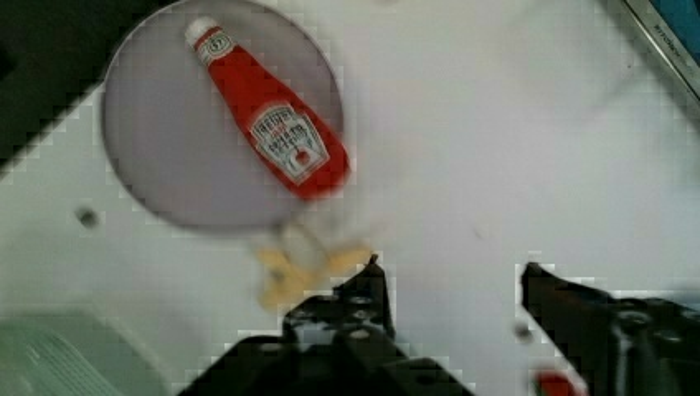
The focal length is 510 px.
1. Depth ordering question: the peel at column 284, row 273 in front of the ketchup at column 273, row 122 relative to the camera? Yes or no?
no
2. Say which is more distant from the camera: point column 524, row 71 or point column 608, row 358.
point column 524, row 71
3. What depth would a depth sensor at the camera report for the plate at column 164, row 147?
around 20.2 inches
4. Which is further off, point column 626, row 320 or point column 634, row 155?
point column 634, row 155
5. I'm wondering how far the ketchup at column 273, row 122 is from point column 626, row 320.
around 15.1 inches
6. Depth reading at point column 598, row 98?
around 21.7 inches
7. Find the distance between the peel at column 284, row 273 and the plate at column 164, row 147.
around 7.0 inches
